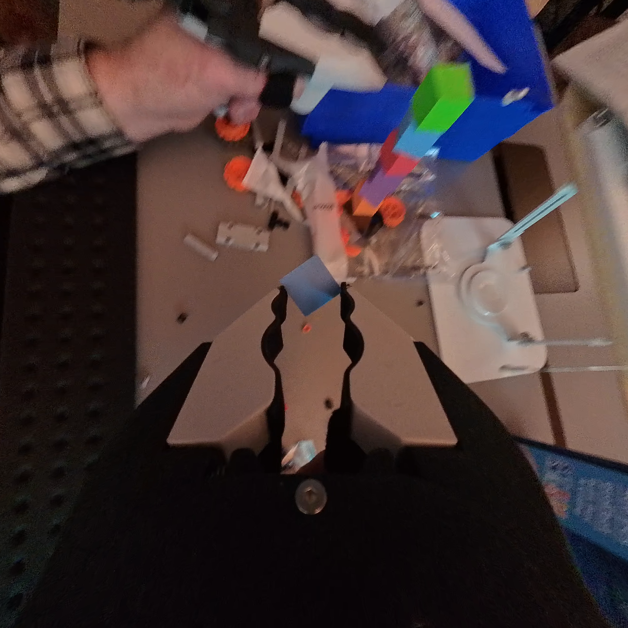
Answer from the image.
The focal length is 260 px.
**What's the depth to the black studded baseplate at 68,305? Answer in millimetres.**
~238 millimetres.

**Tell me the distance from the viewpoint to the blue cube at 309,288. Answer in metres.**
~0.142 metres.

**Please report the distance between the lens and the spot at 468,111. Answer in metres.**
~0.304 metres.

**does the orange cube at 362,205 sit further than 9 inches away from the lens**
Yes.

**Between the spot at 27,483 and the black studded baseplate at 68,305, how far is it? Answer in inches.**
~5.8 inches.

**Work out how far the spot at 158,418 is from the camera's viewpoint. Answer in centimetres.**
~6.7 centimetres.

